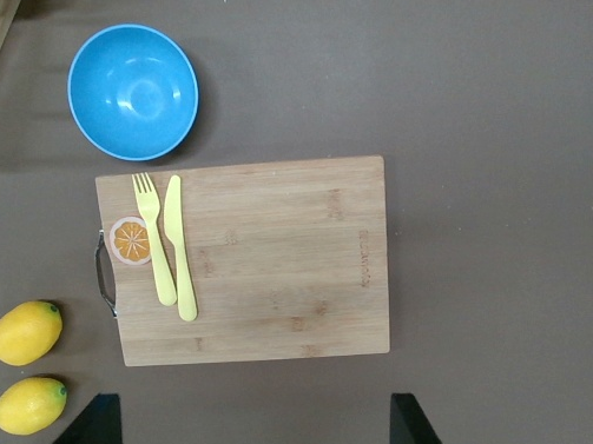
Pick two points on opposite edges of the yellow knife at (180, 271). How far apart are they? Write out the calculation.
Actual span ≈ 16.6 cm
Opposite edges: (169, 182), (187, 321)
Span in pixels = √((187 − 169)² + (321 − 182)²) = 140 px
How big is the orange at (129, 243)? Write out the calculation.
Actual span ≈ 5.6 cm
Opposite edges: (129, 217), (129, 264)
Span in pixels = 264 − 217 = 47 px
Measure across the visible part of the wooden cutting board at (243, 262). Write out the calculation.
Actual span ≈ 32.0 cm
Opposite edges: (114, 271), (385, 254)
Span in pixels = √((385 − 114)² + (271 − 254)²) = 272 px
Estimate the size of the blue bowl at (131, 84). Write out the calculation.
Actual span ≈ 13.3 cm
Opposite edges: (132, 25), (132, 159)
Span in pixels = 159 − 25 = 134 px
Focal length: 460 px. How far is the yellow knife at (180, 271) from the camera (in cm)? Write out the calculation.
Distance = focal length × actual span / span in pixels = 460 × 16.6 / 140 = 54.5 cm
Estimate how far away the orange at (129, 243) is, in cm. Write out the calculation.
Distance = focal length × actual span / span in pixels = 460 × 5.6 / 47 = 54.8 cm
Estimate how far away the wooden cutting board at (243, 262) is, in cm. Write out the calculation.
Distance = focal length × actual span / span in pixels = 460 × 32.0 / 272 = 54.1 cm
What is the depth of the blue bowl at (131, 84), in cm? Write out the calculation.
Distance = focal length × actual span / span in pixels = 460 × 13.3 / 134 = 45.7 cm
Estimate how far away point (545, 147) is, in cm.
51.1
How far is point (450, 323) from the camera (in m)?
0.555
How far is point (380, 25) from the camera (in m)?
0.491
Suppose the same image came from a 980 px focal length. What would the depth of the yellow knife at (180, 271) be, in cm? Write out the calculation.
Distance = focal length × actual span / span in pixels = 980 × 16.6 / 140 = 116.2 cm
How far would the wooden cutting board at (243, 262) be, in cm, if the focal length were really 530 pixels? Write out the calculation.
Distance = focal length × actual span / span in pixels = 530 × 32.0 / 272 = 62.4 cm
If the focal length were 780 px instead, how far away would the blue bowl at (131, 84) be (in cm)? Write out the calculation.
Distance = focal length × actual span / span in pixels = 780 × 13.3 / 134 = 77.4 cm
